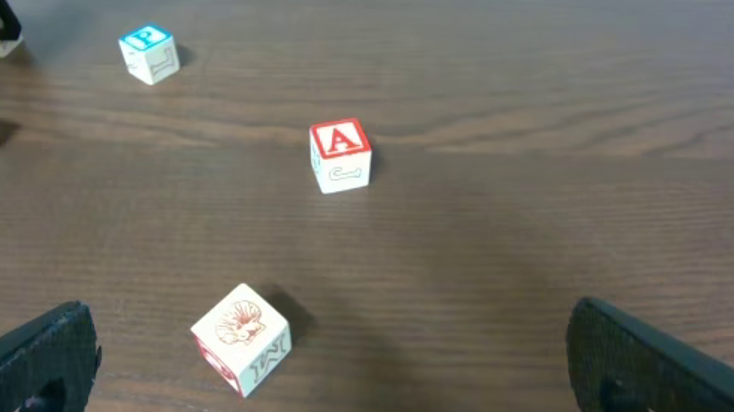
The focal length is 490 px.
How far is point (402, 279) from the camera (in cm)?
25.4
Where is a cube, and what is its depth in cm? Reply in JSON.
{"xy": [340, 150], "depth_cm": 27.8}
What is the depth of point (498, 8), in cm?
45.0
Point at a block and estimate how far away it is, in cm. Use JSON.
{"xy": [241, 333], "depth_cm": 20.3}
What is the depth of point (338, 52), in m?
0.398
